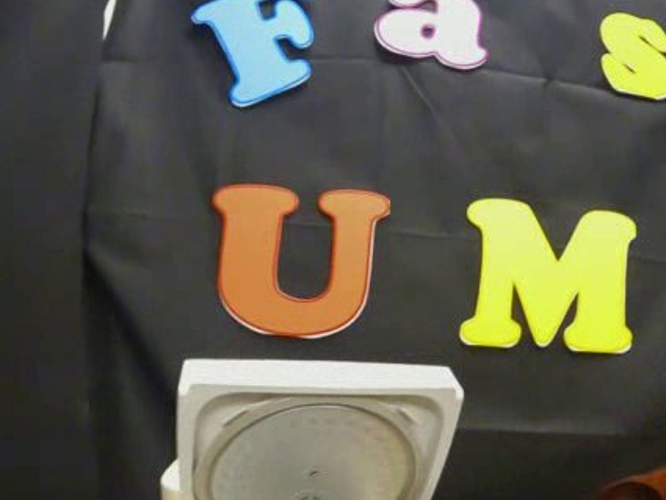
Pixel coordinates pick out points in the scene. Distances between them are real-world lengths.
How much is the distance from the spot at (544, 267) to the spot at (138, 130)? 83 centimetres
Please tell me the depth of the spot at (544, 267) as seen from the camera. 85 centimetres
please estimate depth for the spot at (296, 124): 92 centimetres
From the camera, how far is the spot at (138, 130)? 92 centimetres
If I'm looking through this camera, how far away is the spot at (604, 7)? 86 centimetres
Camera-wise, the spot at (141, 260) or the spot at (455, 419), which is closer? the spot at (455, 419)
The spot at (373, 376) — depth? 36 centimetres
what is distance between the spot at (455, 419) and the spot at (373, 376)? 8 centimetres
